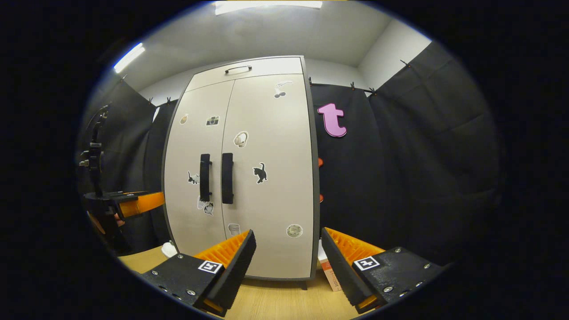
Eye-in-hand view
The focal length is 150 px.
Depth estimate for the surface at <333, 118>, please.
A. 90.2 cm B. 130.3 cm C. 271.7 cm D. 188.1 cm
A
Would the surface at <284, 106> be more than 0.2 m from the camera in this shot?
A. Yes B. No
A
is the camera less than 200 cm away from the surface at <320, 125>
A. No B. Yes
B
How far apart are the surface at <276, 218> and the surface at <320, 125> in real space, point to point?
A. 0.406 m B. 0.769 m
B
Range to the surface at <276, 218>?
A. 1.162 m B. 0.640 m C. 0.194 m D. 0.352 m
D
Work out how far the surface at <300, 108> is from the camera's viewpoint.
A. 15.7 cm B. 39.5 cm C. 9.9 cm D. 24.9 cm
B
